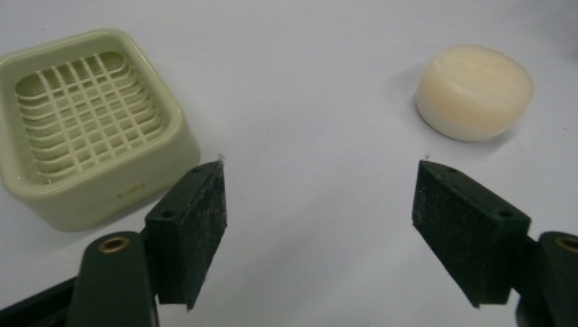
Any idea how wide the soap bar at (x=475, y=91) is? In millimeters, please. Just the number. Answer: 63
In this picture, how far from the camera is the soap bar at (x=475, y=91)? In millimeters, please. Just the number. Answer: 178
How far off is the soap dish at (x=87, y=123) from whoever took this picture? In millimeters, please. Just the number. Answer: 173
